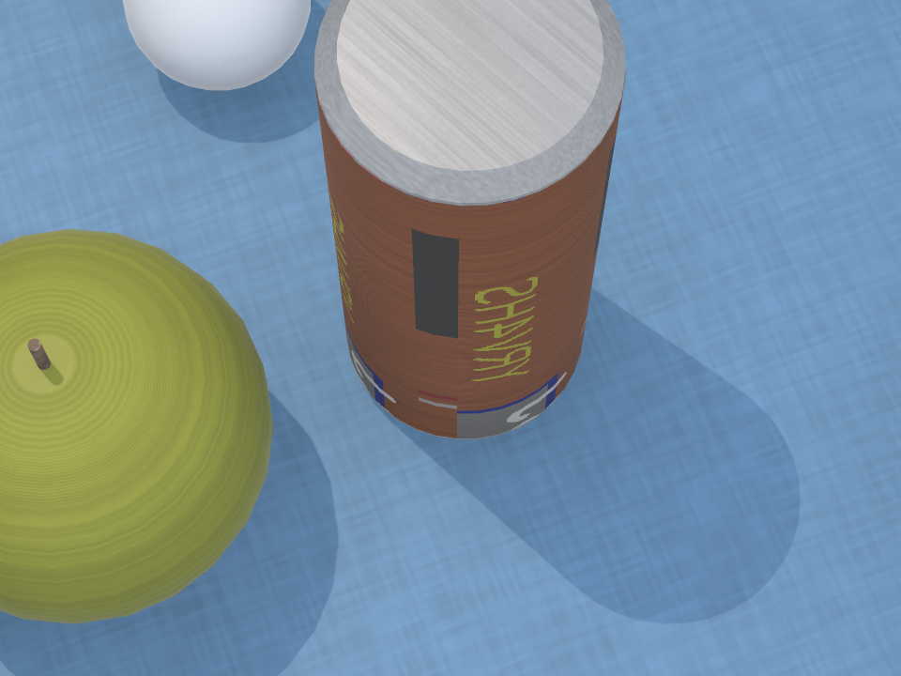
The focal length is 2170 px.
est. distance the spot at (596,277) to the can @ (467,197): 0.140 meters
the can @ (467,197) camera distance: 0.359 meters
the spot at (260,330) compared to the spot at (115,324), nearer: The spot at (115,324)
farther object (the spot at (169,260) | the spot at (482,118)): The spot at (169,260)
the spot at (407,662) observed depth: 0.464 meters
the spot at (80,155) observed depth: 0.506 meters
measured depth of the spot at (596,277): 0.495 meters
